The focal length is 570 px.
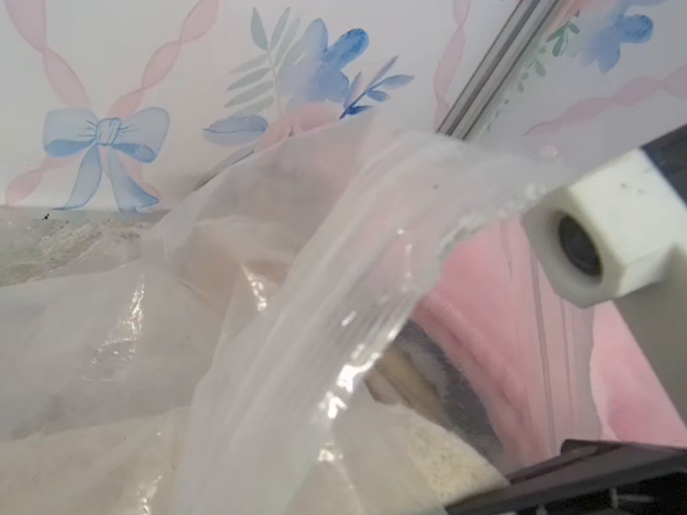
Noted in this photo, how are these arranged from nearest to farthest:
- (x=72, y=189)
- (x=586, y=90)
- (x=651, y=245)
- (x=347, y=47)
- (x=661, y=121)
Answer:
1. (x=651, y=245)
2. (x=72, y=189)
3. (x=347, y=47)
4. (x=661, y=121)
5. (x=586, y=90)

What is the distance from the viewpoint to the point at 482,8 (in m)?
0.824

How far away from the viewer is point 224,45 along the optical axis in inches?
24.19

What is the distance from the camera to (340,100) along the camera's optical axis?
0.770 meters

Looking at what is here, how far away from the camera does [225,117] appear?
0.670m

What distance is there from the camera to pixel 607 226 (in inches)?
7.04

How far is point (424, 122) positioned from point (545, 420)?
0.556 metres

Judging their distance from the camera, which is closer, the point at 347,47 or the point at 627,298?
the point at 627,298

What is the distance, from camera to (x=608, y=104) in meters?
0.817

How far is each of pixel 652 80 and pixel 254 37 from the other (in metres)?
0.437

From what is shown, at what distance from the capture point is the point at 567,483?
16.9 cm

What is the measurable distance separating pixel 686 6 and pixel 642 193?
0.681 m

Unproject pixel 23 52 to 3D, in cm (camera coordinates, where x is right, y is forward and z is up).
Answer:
(-28.4, 47.5, 17.9)

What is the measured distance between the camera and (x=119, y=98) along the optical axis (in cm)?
56.7

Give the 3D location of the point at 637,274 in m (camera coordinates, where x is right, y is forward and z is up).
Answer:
(0.070, 0.182, -0.006)

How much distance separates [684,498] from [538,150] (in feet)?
2.452

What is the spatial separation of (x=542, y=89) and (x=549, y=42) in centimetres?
5.2

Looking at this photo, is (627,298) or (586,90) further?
(586,90)

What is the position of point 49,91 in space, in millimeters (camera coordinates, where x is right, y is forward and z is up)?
(-278, 511, 154)

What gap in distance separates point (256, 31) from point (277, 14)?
1.06 inches

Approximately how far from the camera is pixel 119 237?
58.0 centimetres

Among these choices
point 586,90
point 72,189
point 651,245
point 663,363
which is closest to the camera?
point 651,245

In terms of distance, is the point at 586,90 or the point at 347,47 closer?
the point at 347,47
